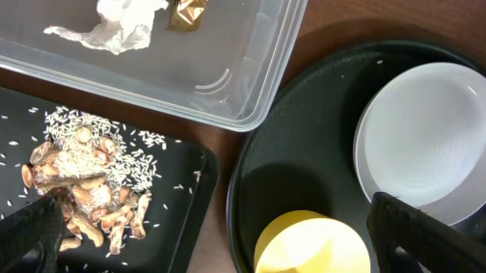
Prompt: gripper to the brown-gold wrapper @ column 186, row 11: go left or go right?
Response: Left!

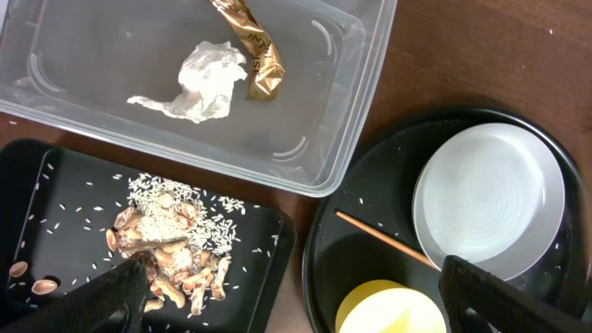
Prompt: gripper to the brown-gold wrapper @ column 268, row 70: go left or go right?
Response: Left!

